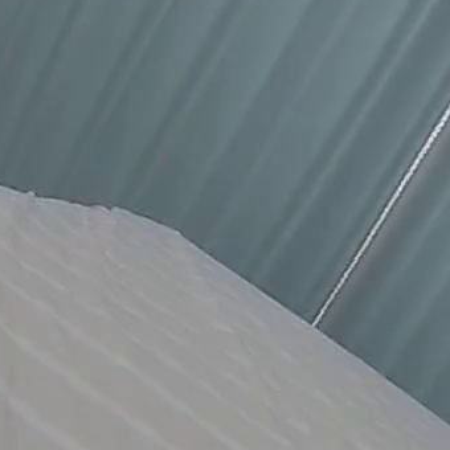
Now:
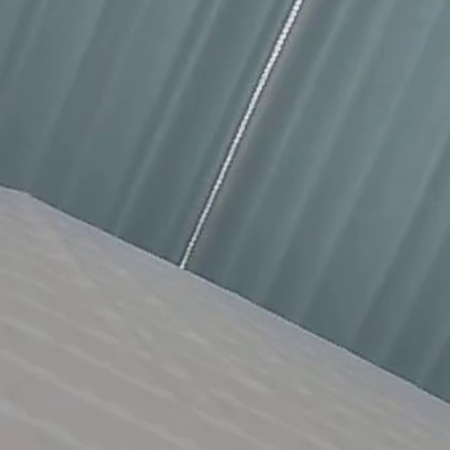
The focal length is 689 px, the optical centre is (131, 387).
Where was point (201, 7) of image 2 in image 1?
[370, 75]
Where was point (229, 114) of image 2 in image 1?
[383, 184]
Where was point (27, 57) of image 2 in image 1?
[195, 100]
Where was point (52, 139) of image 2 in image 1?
[208, 182]
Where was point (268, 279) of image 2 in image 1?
[396, 351]
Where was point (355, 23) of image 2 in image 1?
out of view
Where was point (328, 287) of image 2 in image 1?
out of view
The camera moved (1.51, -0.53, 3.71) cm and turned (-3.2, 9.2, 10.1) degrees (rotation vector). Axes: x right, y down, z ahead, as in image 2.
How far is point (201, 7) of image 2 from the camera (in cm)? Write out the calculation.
In image 1: (370, 75)
Lens distortion: too large to triangulate
Depth ≈ 138.3 cm
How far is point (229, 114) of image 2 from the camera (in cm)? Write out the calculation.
In image 1: (383, 184)
Lens distortion: too large to triangulate
Depth ≈ 143.1 cm
